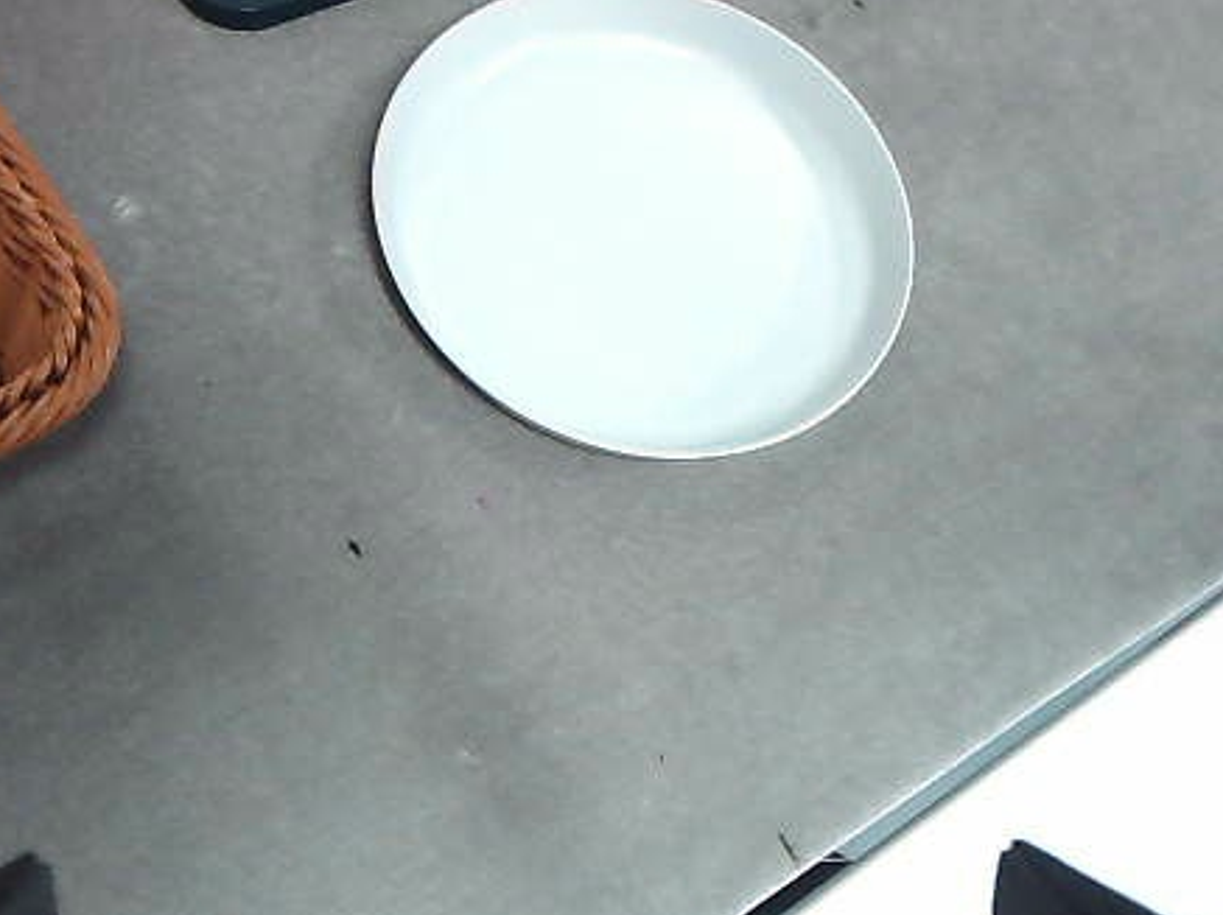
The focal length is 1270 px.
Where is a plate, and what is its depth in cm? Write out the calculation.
Position in the image: (642, 219)
Edges: (376, 219), (908, 219)
Span in pixels = 908 - 376 = 532 px
Real span ≈ 18.6 cm
Depth = focal length * real span / span in pixels = 1270 * 18.6 / 532 = 44.4 cm
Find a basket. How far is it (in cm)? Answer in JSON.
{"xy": [1, 309], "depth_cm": 35.7}
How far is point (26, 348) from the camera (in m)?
0.351
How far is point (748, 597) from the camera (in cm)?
40.5
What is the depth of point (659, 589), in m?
0.400
